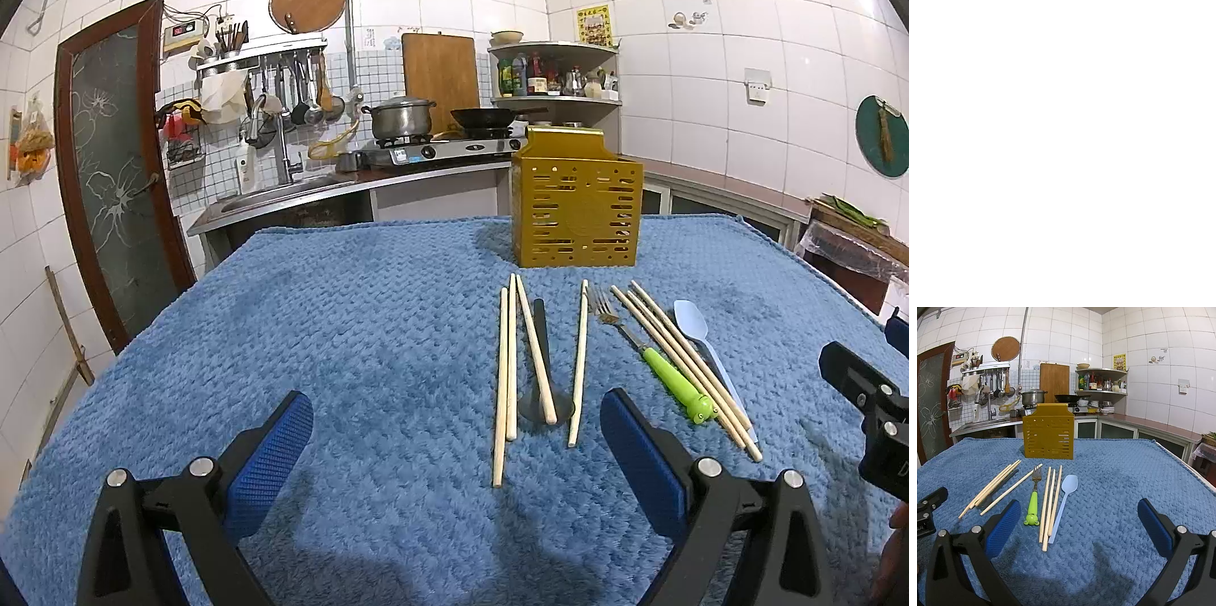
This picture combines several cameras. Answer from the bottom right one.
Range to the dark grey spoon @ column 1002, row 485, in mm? 293 mm
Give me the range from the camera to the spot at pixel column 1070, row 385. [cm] 186.0 cm
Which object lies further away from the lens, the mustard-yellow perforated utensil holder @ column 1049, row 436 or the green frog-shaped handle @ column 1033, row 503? the mustard-yellow perforated utensil holder
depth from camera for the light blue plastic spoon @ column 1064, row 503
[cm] 24.4 cm
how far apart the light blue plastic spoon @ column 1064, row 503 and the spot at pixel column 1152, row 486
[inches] 8.4 in
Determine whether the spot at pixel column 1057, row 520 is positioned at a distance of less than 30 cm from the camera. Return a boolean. true
